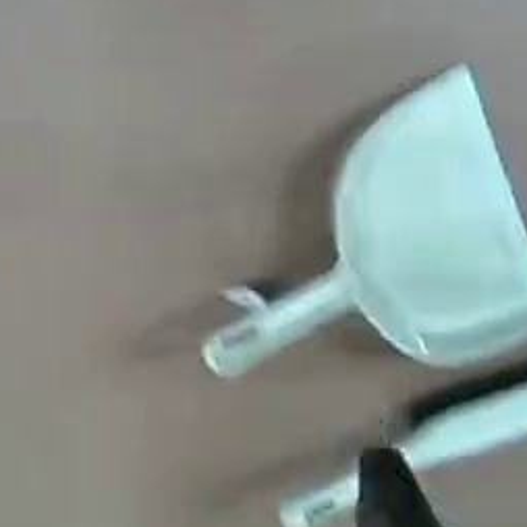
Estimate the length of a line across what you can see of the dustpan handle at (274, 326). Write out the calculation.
Actual span: about 13.1 cm
Endpoints: (210, 364), (348, 284)
Span in the image = sqrt((348 - 210)^2 + (364 - 284)^2) = 160 px
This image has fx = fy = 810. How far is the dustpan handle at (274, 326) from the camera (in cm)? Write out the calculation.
Depth = focal length * actual span / span in the image = 810 * 13.1 / 160 = 66.3 cm
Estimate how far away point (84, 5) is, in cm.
63.6
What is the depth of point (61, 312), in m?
0.68
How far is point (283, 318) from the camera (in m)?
0.64
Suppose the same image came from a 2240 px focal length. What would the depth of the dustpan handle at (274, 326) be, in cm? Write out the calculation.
Depth = focal length * actual span / span in the image = 2240 * 13.1 / 160 = 183.4 cm
